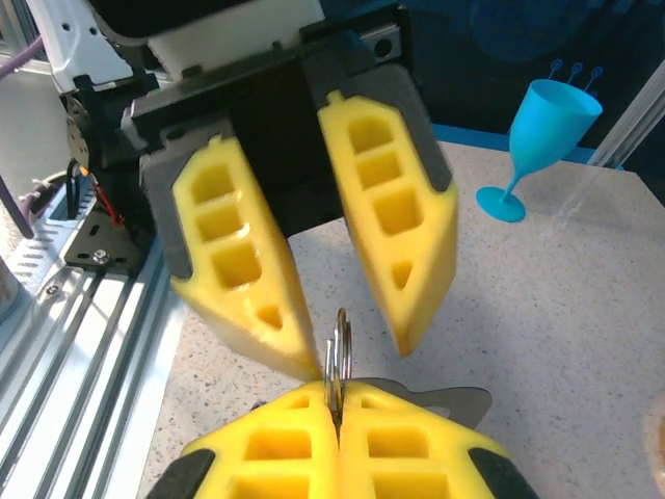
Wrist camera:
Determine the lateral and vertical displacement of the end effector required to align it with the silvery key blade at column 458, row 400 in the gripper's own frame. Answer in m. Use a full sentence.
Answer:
Aligning the claw with the silvery key blade at column 458, row 400 in the tool frame takes 0.109 m to the right and 0.205 m down.
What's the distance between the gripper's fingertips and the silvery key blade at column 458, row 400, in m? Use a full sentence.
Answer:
Measured from the fingertips, the silvery key blade at column 458, row 400 is 0.305 m away.
